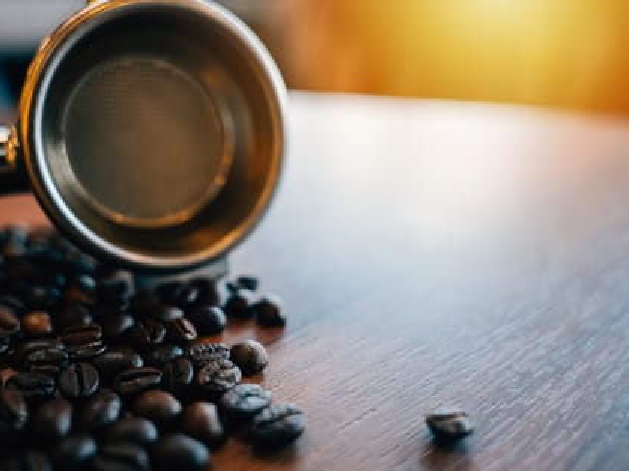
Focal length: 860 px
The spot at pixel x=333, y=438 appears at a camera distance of 15.2 cm.
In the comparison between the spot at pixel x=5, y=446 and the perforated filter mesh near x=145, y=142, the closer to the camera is the spot at pixel x=5, y=446.
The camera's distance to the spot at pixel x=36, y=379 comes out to 16.1 cm.
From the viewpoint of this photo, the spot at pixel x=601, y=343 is 17.6 cm away.
